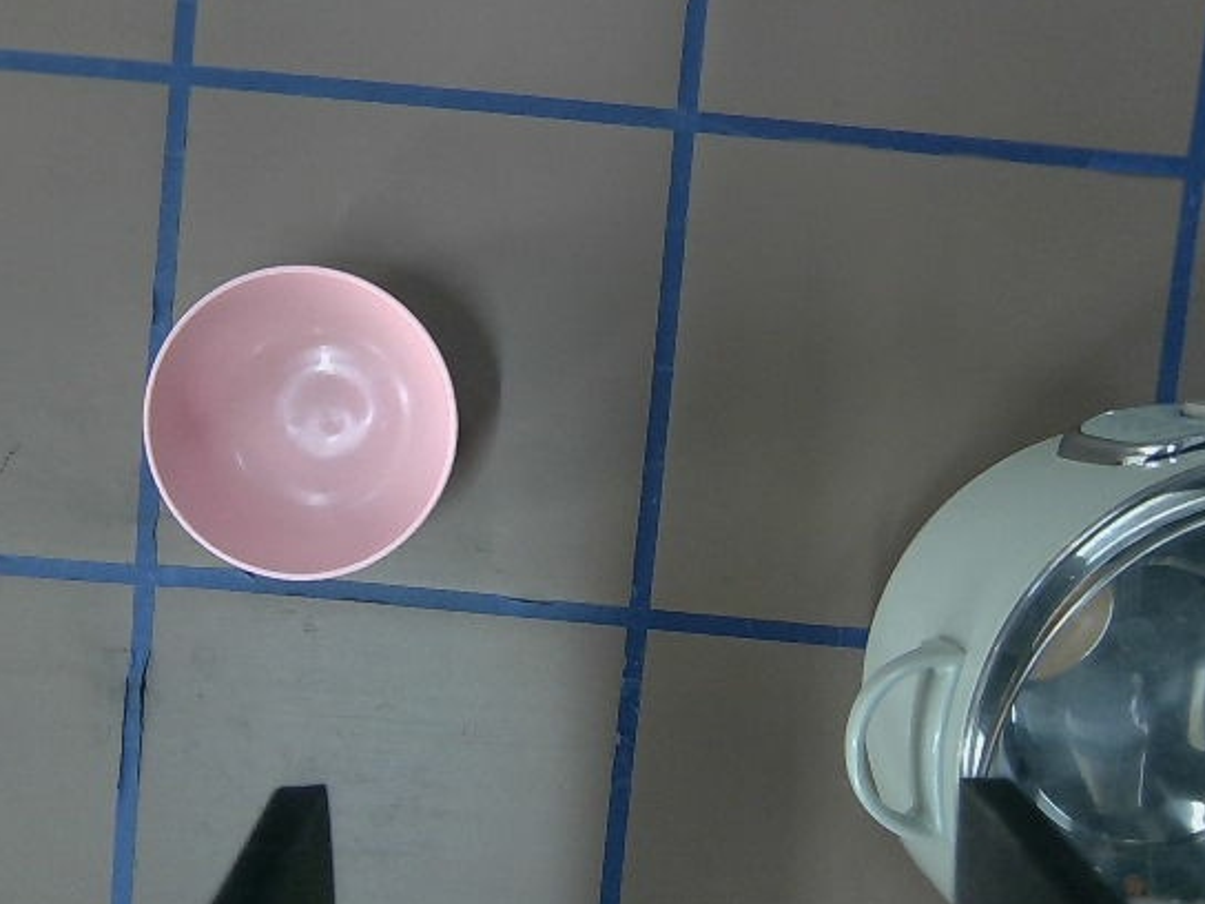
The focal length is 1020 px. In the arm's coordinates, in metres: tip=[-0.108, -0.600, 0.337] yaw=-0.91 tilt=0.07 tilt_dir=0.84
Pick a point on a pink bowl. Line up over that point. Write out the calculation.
Pink bowl: pixel (300, 399)
Spot straight below the gripper: (590, 530)
Gap right in the picture ≈ -0.136 m
Gap up in the picture ≈ 0.064 m
Picture right, in the arm's axes = (cos(yaw), sin(yaw)) = (cos(-0.91), sin(-0.91)) = (0.614, -0.790)
Picture up, in the arm's axes = (-sin(yaw), cos(yaw)) = (0.790, 0.614)
Move = gap right · picture right + gap up · picture up = -0.136 · (0.614, -0.790) + 0.064 · (0.790, 0.614) = (-0.033, 0.147) m
New position = tip + move = (-0.108, -0.600) + (-0.033, 0.147) = (-0.141, -0.453) m
Distance to move = √((-0.033)² + 0.147²) = 0.151 m
Lined up already (within 0.02 m)? 0.151 ≥ 0.02, so no
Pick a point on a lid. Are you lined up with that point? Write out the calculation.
Lid: pixel (1117, 699)
Spot straight below the gripper: (590, 530)
Gap right in the picture ≈ 0.232 m
Gap up in the picture ≈ -0.073 m
Picture right, in the arm's axes = (cos(yaw), sin(yaw)) = (cos(-0.91), sin(-0.91)) = (0.614, -0.790)
Picture up, in the arm's axes = (-sin(yaw), cos(yaw)) = (0.790, 0.614)
Move = gap right · picture right + gap up · picture up = 0.232 · (0.614, -0.790) + (-0.073) · (0.790, 0.614) = (0.085, -0.228) m
New position = tip + move = (-0.108, -0.600) + (0.085, -0.228) = (-0.023, -0.828) m
Distance to move = √(0.085² + (-0.228)²) = 0.243 m
Lined up (within 0.02 m)? 0.243 ≥ 0.02, so no
